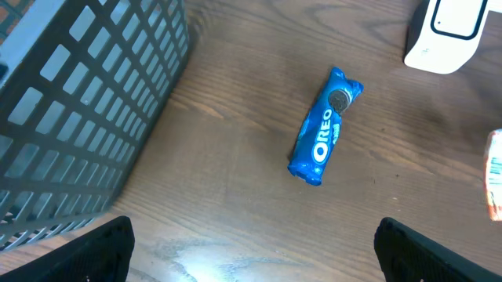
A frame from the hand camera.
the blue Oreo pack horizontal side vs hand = right
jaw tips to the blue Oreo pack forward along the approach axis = 0.28 m
